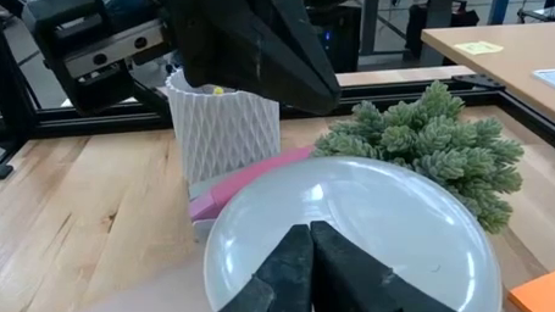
**Estimate the camera's range to pixel (0, 311). A rough figure will do.**
Approximately 31 cm.

**Please report the distance between the lens and pixel (397, 61). A rough figure will do.**
273 cm or so.

**Which is the more distant of pixel (401, 305) and pixel (506, 79)?**
I think pixel (506, 79).

**Pixel (216, 155) to pixel (171, 221), how far? A rough figure will do.**
The distance is about 8 cm.

